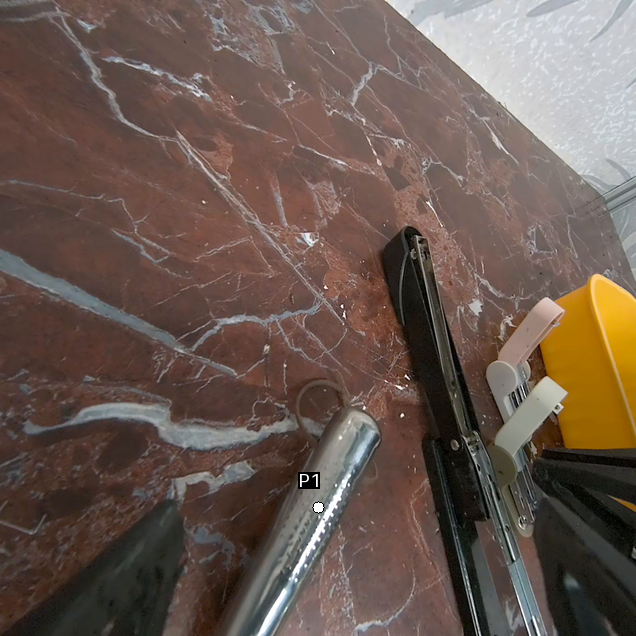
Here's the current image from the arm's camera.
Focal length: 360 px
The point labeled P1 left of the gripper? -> yes
